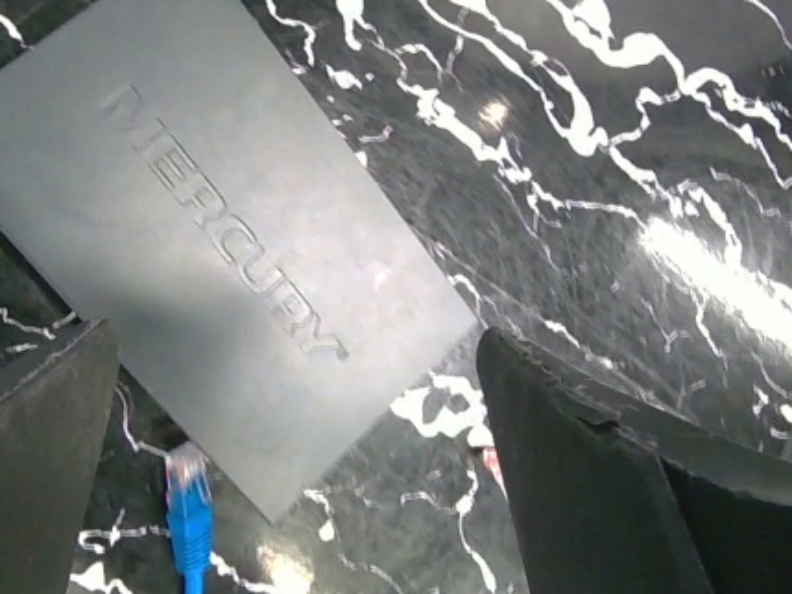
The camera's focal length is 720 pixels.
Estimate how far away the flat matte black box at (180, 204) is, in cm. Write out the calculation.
Actual span: about 15.8 cm
Edges: (52, 33), (359, 442)
Span in the image = sqrt((359 - 52)^2 + (442 - 33)^2) = 511 px
Depth = focal length * actual span / span in the image = 720 * 15.8 / 511 = 22.3 cm
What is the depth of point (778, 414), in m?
0.338
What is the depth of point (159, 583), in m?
0.244
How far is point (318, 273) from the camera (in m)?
0.233
